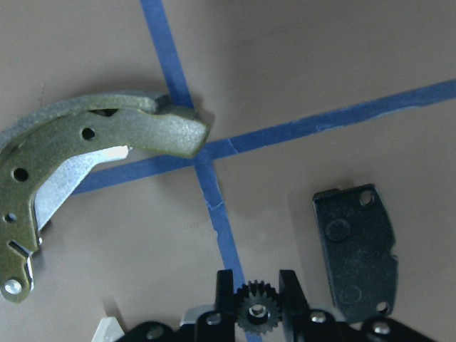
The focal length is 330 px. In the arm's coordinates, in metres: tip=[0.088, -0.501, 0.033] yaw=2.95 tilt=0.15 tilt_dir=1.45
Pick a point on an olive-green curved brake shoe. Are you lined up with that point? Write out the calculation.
Olive-green curved brake shoe: at (53, 147)
Spot straight below the gripper: (255, 290)
Offset right in the image: about -0.097 m
Offset up in the image: about 0.069 m
Image right, in the arm's axes = (cos(yaw), sin(yaw)) = (cos(2.95), sin(2.95)) = (-0.982, 0.190)
Image up, in the arm's axes = (-sin(yaw), cos(yaw)) = (-0.190, -0.982)
Move = offset right * image right + offset up * image up = -0.097 * (-0.982, 0.190) + 0.069 * (-0.190, -0.982) = (0.082, -0.086) m
Goal = tip + move = (0.088, -0.501) + (0.082, -0.086) = (0.170, -0.587) m
Distance to move = sqrt(0.082^2 + (-0.086)^2) = 0.119 m
Lined up (within 0.02 m)? 0.119 >= 0.02, so no
